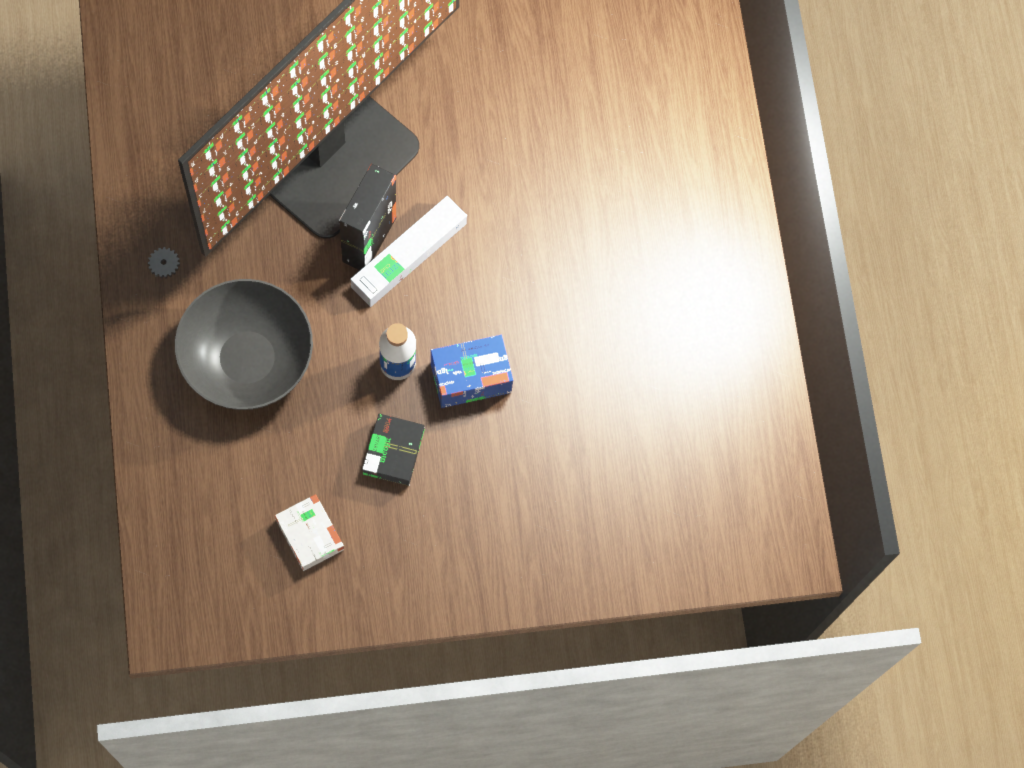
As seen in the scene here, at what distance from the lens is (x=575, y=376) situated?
3158 millimetres

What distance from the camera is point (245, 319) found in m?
3.151

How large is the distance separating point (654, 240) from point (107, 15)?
0.909 meters

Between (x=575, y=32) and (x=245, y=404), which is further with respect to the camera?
(x=575, y=32)

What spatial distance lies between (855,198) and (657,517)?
128.2 centimetres

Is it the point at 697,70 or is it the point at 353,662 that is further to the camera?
the point at 353,662

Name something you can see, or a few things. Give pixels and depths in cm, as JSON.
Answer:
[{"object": "box", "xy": [393, 449], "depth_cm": 308.1}]

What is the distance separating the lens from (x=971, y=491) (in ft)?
13.105

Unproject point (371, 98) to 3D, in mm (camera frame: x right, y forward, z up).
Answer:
(-214, 3266, 435)

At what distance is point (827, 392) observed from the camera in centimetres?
303.9

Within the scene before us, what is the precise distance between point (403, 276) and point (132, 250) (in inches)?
15.91

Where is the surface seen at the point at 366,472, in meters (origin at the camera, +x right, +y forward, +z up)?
(-0.209, 3.082, -0.127)

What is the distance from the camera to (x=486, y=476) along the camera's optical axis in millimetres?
3105

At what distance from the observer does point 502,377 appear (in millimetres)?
3088

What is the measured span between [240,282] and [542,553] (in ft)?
1.925

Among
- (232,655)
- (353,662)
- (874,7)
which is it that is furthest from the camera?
(874,7)

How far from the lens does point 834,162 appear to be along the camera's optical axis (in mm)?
4183

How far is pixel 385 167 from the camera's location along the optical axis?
10.607 ft
